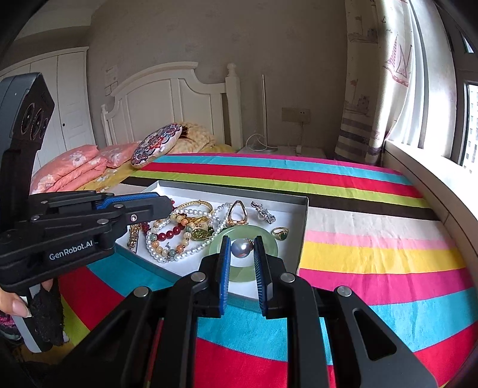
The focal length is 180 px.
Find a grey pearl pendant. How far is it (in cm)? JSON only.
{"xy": [241, 249], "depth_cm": 12.3}
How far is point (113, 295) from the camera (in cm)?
16.0
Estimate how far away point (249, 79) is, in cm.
99.2
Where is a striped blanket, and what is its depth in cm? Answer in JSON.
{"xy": [358, 254], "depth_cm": 19.4}
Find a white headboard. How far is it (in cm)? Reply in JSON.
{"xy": [167, 98], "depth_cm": 117.8}
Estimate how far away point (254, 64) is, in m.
0.93
